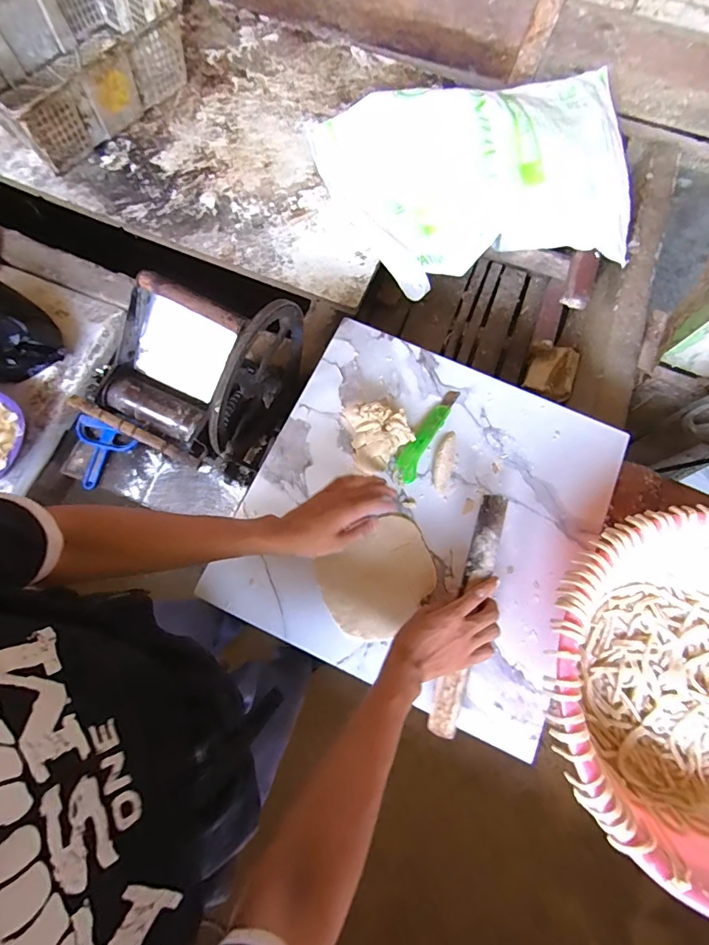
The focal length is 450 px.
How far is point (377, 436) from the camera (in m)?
0.64
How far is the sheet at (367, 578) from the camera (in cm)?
62.7
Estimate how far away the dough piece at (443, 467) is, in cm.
67.6
